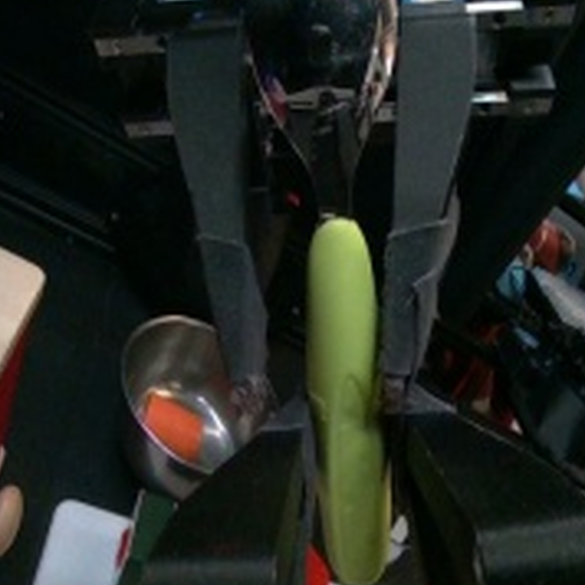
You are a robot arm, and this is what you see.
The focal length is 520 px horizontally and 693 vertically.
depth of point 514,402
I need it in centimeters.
Point 514,402 sits about 69.6 centimeters away.
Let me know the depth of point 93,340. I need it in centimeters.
It's about 40.7 centimeters away.
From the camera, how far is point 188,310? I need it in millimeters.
468 millimeters, roughly.
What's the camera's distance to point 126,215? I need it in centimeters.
49.5 centimeters from the camera.
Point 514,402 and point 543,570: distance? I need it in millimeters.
693 millimeters or so.
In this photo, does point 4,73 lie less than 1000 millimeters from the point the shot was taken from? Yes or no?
yes
